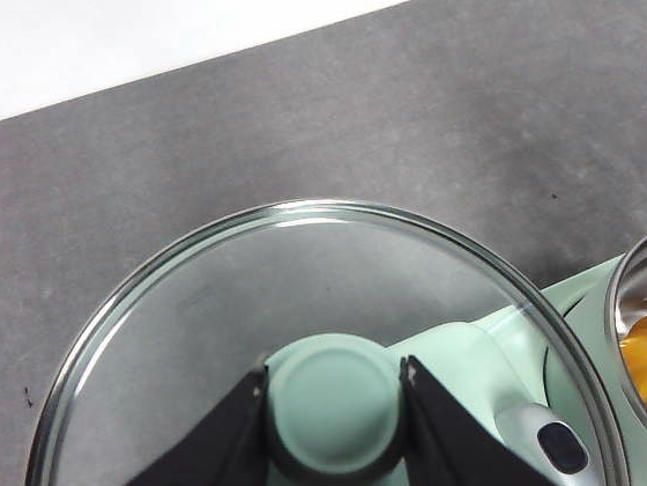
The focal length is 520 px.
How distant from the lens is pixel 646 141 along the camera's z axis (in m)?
0.498

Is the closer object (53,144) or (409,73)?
(53,144)

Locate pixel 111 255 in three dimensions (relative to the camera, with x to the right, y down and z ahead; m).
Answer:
(-0.176, 0.010, 0.441)

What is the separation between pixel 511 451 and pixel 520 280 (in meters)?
0.089

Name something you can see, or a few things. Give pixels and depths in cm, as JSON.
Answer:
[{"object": "mint-green knob", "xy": [333, 397], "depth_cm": 10.4}, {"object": "lid", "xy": [304, 273], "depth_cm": 41.2}]

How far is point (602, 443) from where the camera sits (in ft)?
0.455

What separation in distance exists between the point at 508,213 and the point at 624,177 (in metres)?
0.118

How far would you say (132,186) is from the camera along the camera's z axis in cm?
47.6

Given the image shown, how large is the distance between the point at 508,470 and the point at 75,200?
467 mm

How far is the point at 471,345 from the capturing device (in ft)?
1.095

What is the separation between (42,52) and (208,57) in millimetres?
156

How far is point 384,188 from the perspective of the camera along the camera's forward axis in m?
0.474

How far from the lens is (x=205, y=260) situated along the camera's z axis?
0.536 feet

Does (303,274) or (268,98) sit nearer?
(303,274)

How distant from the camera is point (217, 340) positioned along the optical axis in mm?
390

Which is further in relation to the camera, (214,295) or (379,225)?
(214,295)

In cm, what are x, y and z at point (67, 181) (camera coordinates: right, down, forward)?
(-22.9, -5.5, 47.9)

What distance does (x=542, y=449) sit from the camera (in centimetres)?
25.0
